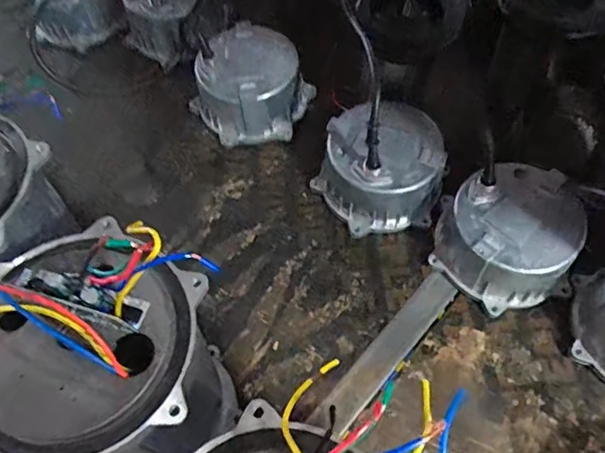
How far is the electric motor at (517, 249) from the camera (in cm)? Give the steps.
Edge pixels: (561, 172), (461, 291)
True size ≈ 16.9 cm
Size in the image = √((561 - 461)² + (291 - 172)²) = 155 px
Focal length ≈ 530 px
Depth = focal length × true size / size in the image = 530 × 16.9 / 155 = 57.8 cm
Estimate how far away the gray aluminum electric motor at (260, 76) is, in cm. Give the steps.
Edge pixels: (197, 89), (316, 89)
True size ≈ 15.6 cm
Size in the image = 316 - 197 = 119 px
Depth = focal length × true size / size in the image = 530 × 15.6 / 119 = 69.5 cm
